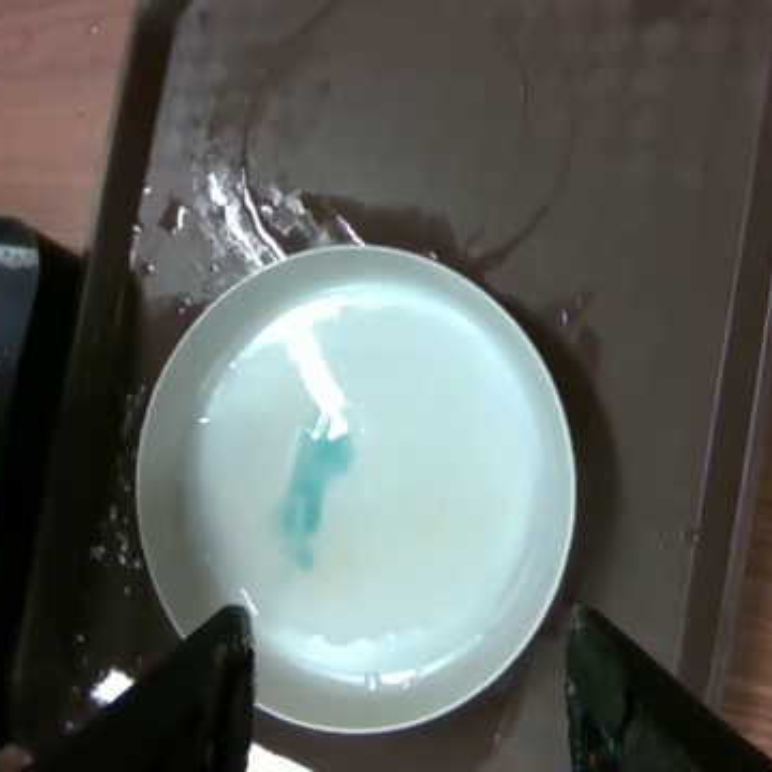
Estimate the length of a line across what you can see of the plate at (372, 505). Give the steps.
Actual span ≈ 18.8 cm
Opposite edges: (191, 325), (526, 645)
Apparent span = √((526 - 191)² + (645 - 325)²) = 463 px
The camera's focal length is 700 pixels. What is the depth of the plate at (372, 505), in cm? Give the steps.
Distance from the camera = focal length · actual span / apparent span = 700 · 18.8 / 463 = 28.4 cm
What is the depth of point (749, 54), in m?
0.251
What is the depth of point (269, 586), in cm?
29.3
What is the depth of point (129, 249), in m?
0.340
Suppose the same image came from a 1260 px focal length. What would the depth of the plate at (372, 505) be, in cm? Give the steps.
Distance from the camera = focal length · actual span / apparent span = 1260 · 18.8 / 463 = 51.2 cm
